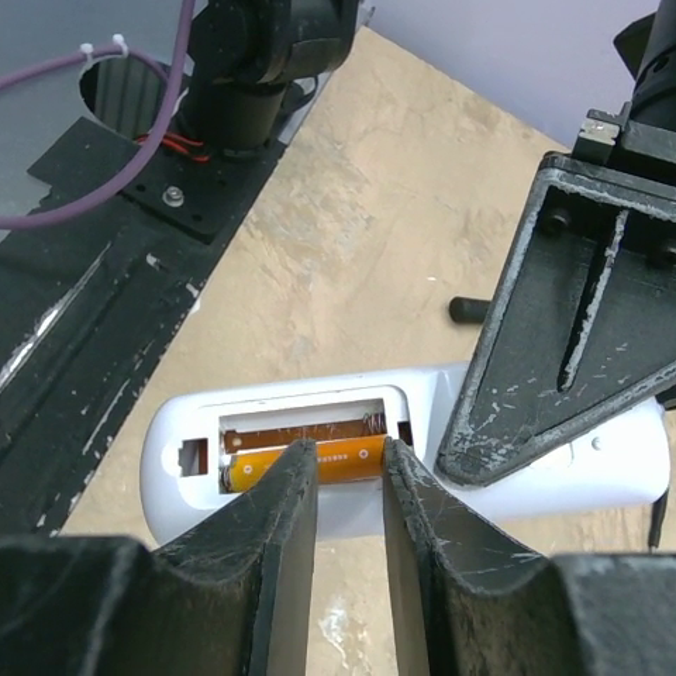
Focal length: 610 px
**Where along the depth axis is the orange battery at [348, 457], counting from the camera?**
Measured from the camera, the orange battery at [348, 457] is 153 mm away.

